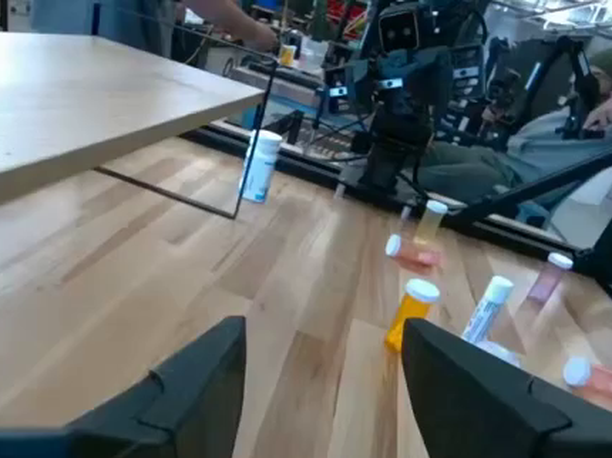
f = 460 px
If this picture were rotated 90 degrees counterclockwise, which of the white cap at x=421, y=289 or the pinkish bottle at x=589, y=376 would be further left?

The white cap.

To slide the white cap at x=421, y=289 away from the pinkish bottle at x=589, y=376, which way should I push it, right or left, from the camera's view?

Left.

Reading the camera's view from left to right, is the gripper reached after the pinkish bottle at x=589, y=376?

No.

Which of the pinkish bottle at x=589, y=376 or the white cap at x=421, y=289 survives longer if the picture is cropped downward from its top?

The pinkish bottle.

